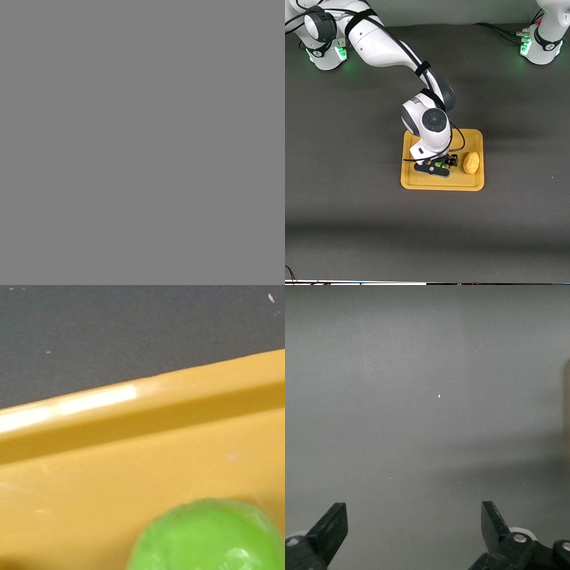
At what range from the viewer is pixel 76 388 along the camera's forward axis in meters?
0.219

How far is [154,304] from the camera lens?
0.211 meters

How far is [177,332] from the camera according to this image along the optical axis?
20.8 centimetres

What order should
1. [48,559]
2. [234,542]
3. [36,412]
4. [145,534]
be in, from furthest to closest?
1. [48,559]
2. [36,412]
3. [145,534]
4. [234,542]

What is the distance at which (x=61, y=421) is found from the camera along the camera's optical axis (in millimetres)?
195

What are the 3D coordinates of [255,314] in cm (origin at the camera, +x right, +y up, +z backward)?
(5.8, 5.8, -20.0)

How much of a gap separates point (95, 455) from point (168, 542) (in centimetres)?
7.8

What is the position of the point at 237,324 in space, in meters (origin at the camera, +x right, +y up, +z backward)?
(0.049, 0.053, -0.201)

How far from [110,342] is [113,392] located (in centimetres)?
4.1

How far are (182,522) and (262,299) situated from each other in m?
0.122

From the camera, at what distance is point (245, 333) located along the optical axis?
0.200 m

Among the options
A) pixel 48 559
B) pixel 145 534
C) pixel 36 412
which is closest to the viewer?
pixel 145 534

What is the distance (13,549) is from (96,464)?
65 millimetres

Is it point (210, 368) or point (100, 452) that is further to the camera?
point (100, 452)

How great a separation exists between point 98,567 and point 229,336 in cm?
14.0

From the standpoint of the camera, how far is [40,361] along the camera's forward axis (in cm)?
22.3

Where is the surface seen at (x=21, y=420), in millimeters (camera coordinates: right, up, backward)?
(-55, 3, -197)

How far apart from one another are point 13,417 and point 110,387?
0.048 m

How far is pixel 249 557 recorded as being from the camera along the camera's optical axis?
13.9 centimetres

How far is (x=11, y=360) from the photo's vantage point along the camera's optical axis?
0.227 m

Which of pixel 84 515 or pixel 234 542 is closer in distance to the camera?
pixel 234 542

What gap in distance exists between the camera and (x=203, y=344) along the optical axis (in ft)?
0.672

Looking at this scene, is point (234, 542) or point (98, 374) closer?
point (234, 542)
